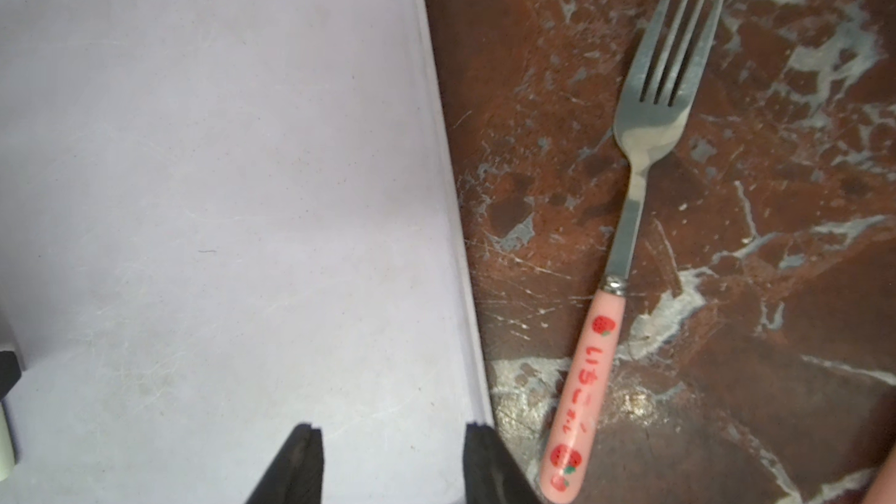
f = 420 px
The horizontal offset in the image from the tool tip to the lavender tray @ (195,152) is 9.3 centimeters to the left.
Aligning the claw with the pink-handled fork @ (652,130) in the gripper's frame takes 9.3 centimeters to the right and 4.2 centimeters up.
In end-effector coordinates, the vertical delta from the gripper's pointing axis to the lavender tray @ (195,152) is 2.1 centimeters up.
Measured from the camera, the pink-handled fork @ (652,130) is 15.1 centimeters away.
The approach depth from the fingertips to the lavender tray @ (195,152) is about 11.8 centimeters.
